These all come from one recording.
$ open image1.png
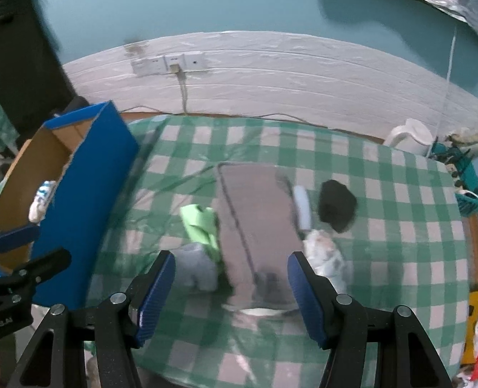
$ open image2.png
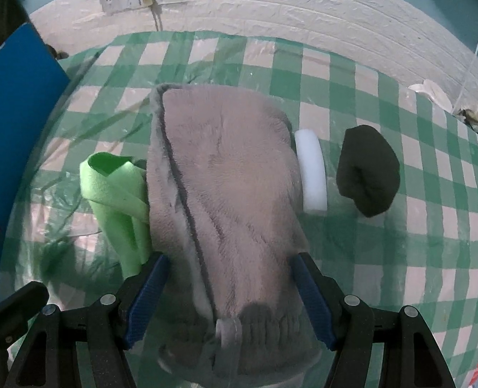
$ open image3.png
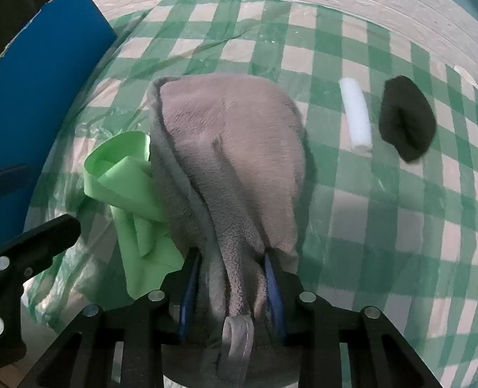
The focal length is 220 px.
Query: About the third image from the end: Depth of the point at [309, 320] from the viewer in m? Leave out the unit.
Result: 0.075
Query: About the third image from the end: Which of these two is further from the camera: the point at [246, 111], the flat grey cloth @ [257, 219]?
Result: point at [246, 111]
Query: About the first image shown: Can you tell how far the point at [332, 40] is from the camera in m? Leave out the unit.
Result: 0.525
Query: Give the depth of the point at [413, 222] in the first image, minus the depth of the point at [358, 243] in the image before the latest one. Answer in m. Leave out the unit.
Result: 0.116
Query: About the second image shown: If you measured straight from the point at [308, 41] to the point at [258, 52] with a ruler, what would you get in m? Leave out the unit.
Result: 0.519
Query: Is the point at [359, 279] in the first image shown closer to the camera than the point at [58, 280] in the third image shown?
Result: no
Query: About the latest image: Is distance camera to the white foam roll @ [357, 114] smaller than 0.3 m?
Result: yes
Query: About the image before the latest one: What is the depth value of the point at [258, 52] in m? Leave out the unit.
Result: 0.193
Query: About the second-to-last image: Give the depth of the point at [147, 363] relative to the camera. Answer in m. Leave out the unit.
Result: 0.113
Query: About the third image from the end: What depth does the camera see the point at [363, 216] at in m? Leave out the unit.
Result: 0.293
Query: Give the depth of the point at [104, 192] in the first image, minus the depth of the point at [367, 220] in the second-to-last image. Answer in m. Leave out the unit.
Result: 0.121
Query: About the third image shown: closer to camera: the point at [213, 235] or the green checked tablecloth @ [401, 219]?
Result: point at [213, 235]
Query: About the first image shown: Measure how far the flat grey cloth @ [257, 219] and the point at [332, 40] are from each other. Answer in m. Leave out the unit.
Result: 0.637
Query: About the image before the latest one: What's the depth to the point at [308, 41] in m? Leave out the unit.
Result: 0.543
